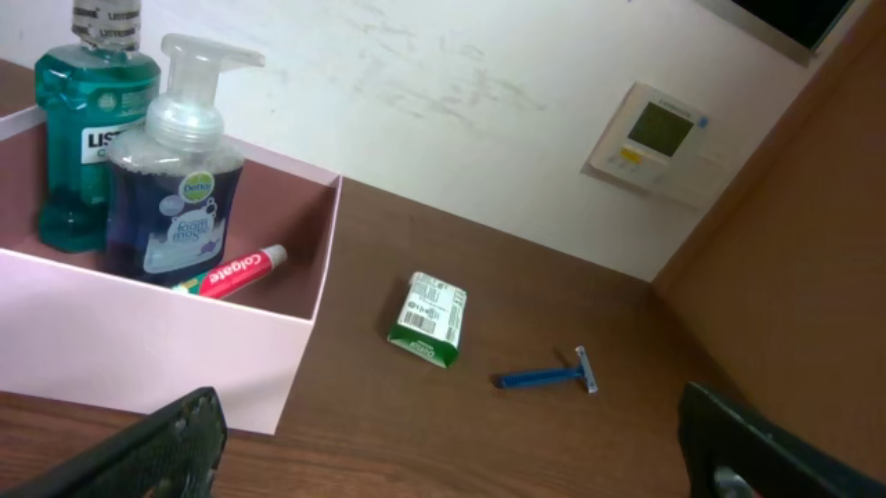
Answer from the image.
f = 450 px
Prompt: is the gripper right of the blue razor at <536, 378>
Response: no

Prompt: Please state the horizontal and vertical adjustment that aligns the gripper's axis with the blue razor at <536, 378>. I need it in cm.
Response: right: 8.5 centimeters / down: 20.0 centimeters

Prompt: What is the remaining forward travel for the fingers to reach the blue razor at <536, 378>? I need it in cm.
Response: about 24.4 centimeters

